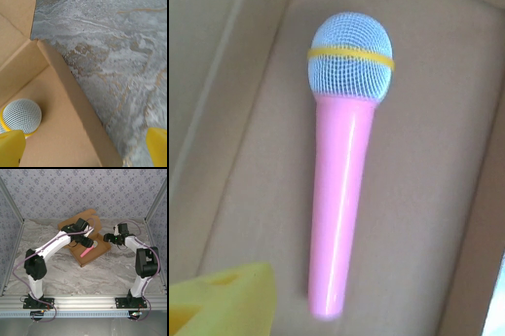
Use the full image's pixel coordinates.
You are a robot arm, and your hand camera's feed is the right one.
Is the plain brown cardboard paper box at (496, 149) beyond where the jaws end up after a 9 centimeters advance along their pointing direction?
Yes.
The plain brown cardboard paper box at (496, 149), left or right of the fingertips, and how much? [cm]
Right by 7.1 centimeters.
